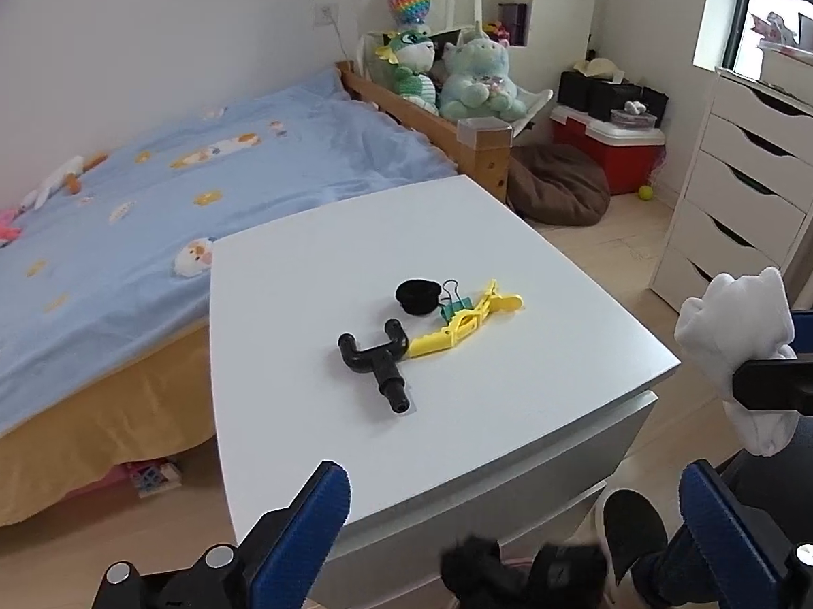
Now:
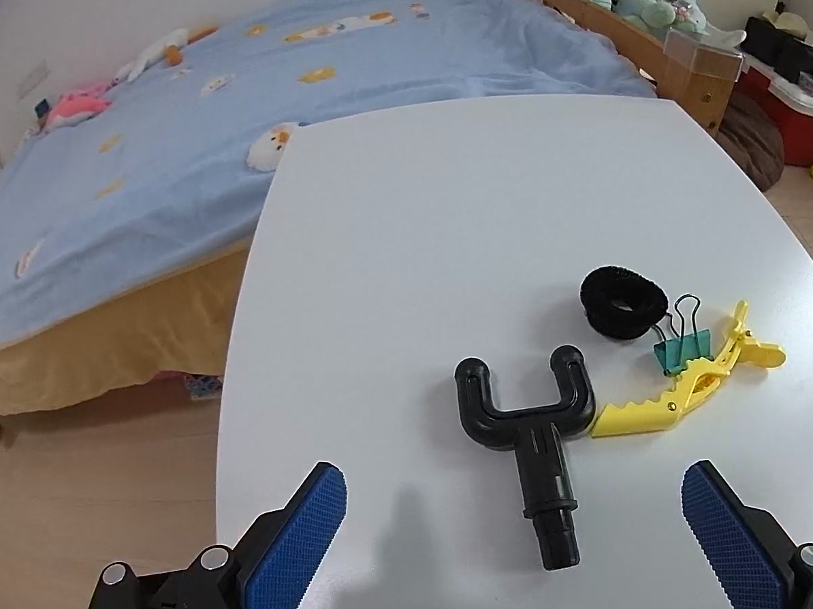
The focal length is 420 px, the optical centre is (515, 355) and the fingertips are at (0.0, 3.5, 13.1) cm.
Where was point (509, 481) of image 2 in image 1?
[371, 383]
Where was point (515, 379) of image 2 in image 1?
[368, 341]
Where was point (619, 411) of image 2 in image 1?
[419, 340]
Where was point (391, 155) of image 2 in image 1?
[283, 251]
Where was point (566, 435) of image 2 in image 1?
[396, 358]
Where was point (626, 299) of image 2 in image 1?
[417, 291]
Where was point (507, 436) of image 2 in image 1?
[367, 362]
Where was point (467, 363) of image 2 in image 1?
[343, 336]
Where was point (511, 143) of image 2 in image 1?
[354, 230]
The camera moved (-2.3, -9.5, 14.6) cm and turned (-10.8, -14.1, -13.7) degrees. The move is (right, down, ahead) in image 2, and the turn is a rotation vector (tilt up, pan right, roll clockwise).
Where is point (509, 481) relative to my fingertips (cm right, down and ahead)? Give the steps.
In image 1: (371, 383)
Lens distortion: small
Corrected for the turn = (371, 383) rotated by (10.8, 14.1, 13.7) degrees = (485, 283)
Parallax in y = 283 - 481 = -198 px
Pixels from centre = 283 - 355 = -72 px
Depth = (focal length × move down - pixels from centre × move ahead) / parallax = (420 × (-9.5) - (-72) × 14.6) / (-198) = (-3990 - (-1051.2)) / (-198) = -2938.8 / (-198) = 14.8 cm
Right of the camera ≈ -0.2 cm
Down from the camera ≈ 4.6 cm
Offset = (right, down, depth) - fingertips = (-0.2, 4.6, 14.8) - (0.0, 3.5, 13.1) = (-0.2, 1.1, 1.7) cm
Is that point where the fingertips would close? maybe
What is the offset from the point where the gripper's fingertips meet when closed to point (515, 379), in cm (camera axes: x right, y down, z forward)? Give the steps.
In image 1: (368, 341)
Lens distortion: small
Corrected for the turn = (368, 341) rotated by (10.8, 14.1, 13.7) degrees = (490, 242)
Parallax in y = 242 - 379 = -137 px
Pixels from centre = 242 - 355 = -113 px
Depth = (focal length × move down - pixels from centre × move ahead) / parallax = (420 × (-9.5) - (-113) × 14.6) / (-137) = (-3990 - (-1649.8)) / (-137) = -2340.2 / (-137) = 17.1 cm
Right of the camera = (x - centre x) × depth / focal length = (515 - 515) × 17.1 / 420 = 0.0 cm
Down from the camera = (y - centre y) × depth / focal length = (379 - 355) × 17.1 / 420 = 1.0 cm
Offset = (right, down, depth) - fingertips = (0.0, 1.0, 17.1) - (0.0, 3.5, 13.1) = (0.0, -2.5, 4.0) cm
Is that point where the fingertips would close? no
